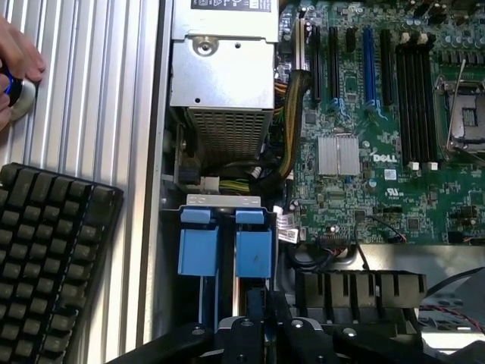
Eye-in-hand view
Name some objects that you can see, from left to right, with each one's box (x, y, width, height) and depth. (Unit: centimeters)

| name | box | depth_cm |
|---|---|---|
| black keyboard | [0, 164, 123, 200] | 29.2 |
| silver power supply | [170, 0, 109, 163] | 18.0 |
| silver heatsink | [187, 108, 86, 56] | 22.6 |
| green motherboard | [280, 2, 205, 243] | 31.8 |
| silver heatsink | [318, 136, 43, 40] | 31.7 |

